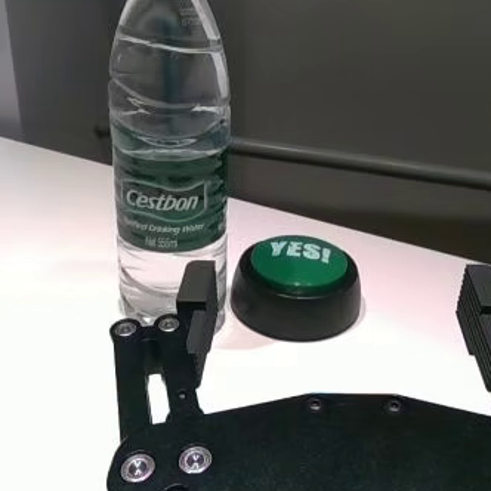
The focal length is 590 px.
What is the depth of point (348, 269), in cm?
37.7
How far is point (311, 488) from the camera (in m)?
0.097
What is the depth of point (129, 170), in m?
0.289
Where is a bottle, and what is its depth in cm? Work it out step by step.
Position in the image: (170, 111)
Edge pixels: (111, 124), (228, 124)
Size in the image = 228 - 111 = 117 px
True size: about 5.7 cm
Depth = focal length * true size / size in the image = 590 * 5.7 / 117 = 28.7 cm
